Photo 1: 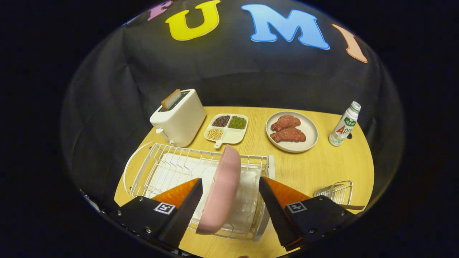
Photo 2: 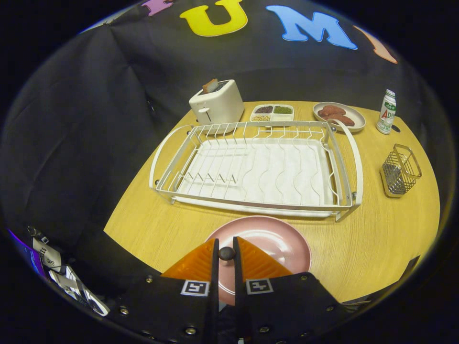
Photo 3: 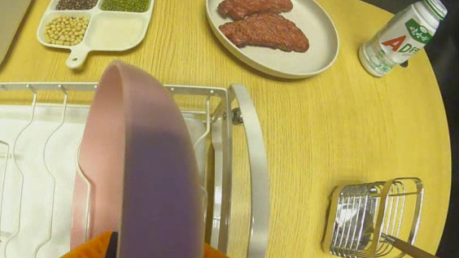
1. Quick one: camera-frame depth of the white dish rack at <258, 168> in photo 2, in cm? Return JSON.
{"result_cm": 36.9}
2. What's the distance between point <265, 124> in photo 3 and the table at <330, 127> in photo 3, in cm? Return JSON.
{"result_cm": 9.3}
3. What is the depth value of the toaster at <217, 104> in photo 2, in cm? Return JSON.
{"result_cm": 41.8}
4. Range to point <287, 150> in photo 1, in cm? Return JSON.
{"result_cm": 33.1}
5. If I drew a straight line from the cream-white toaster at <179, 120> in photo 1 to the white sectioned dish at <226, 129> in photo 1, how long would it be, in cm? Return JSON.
{"result_cm": 17.7}
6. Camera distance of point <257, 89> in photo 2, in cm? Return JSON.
{"result_cm": 61.8}
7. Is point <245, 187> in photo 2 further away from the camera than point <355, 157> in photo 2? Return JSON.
{"result": true}
